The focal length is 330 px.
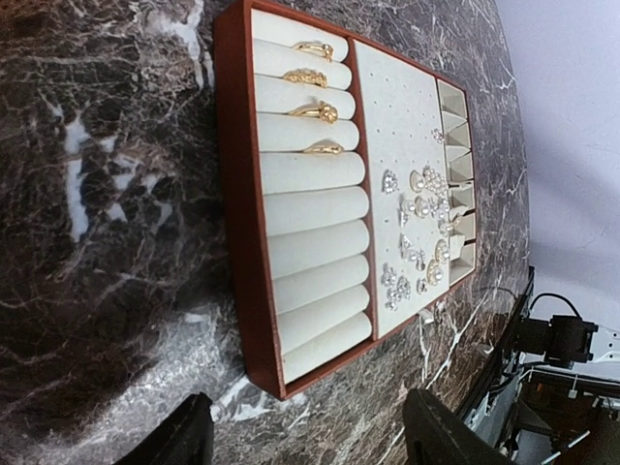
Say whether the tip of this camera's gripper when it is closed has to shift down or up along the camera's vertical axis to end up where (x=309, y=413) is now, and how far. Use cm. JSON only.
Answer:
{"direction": "down", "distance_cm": 4.3}

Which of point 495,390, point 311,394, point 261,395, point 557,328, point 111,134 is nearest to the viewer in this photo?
point 111,134

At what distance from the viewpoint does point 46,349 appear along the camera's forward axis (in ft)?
0.267

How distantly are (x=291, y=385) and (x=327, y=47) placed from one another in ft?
0.465

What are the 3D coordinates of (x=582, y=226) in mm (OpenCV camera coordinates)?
(588, -16, 524)

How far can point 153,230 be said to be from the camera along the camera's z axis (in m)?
0.107

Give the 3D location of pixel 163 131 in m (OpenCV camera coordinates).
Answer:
(-0.049, -0.036, 0.107)

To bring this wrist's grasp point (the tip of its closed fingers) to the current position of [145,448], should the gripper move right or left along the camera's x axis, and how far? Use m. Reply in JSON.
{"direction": "left", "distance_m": 0.038}

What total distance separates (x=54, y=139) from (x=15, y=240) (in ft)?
0.111

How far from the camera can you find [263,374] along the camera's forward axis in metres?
0.124

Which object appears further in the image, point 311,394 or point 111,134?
point 311,394

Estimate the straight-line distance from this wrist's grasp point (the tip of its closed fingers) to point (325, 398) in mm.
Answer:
88

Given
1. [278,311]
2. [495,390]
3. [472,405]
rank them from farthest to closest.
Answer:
[495,390]
[472,405]
[278,311]

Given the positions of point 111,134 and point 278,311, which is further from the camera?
point 278,311

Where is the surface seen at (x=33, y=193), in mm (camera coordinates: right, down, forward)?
(-83, -12, 79)

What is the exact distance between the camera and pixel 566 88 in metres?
0.464

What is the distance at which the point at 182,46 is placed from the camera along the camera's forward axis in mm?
108

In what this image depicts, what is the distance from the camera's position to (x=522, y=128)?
51.4 cm

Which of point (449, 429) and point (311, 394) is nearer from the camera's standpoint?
point (449, 429)

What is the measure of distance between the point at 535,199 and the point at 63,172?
755 mm

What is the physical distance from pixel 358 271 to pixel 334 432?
0.360 feet

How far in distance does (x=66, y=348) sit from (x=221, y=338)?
0.200 ft

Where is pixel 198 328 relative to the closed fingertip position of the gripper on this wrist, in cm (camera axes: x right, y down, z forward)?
(-4.2, -1.7, 2.8)

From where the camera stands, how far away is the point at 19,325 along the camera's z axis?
7.6cm

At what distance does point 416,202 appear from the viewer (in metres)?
0.177

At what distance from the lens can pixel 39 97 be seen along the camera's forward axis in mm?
76

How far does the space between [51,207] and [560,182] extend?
2.491 ft
